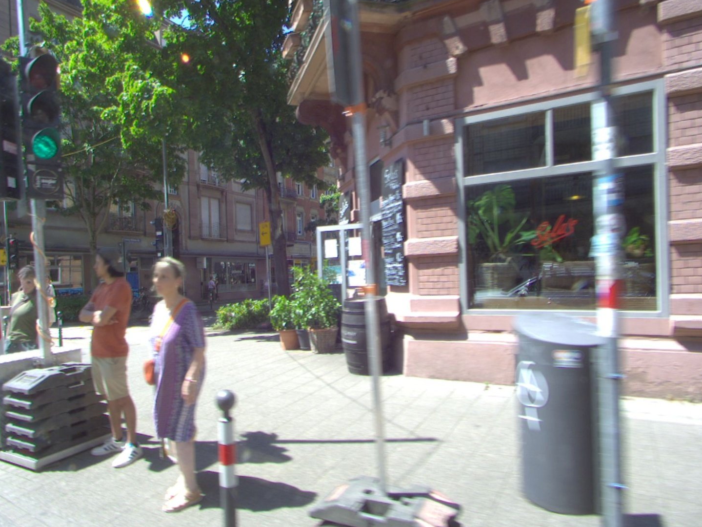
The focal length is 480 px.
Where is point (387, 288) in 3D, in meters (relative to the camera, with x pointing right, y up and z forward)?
(0.49, -0.34, 6.77)

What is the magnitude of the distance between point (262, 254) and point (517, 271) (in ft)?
108

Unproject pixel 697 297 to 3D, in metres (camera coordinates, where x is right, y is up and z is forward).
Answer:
(3.33, -0.32, 4.87)

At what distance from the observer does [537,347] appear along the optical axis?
17.8 ft

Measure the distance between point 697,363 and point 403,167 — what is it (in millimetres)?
3713

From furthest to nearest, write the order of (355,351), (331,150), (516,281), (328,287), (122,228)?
(122,228), (328,287), (516,281), (355,351), (331,150)

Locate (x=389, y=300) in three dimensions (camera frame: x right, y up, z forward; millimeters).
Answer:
(518, -495, 6618)

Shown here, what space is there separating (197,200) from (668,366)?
103ft

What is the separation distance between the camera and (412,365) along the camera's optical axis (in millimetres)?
6066

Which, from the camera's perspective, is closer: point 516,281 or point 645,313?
point 645,313

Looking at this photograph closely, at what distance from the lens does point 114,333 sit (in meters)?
3.87

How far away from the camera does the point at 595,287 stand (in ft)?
17.9

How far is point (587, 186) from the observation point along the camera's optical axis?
377 inches

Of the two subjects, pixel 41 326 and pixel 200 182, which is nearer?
pixel 41 326

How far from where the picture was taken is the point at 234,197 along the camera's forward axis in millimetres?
35875

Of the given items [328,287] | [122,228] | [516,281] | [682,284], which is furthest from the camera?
[122,228]

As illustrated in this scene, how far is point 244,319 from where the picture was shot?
570 inches

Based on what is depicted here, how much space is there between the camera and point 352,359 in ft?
20.6

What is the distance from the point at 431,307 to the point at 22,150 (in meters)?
4.57

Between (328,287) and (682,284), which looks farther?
(328,287)

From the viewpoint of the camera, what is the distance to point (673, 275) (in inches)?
196

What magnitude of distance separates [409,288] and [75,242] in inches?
944

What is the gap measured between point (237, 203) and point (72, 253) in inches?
557
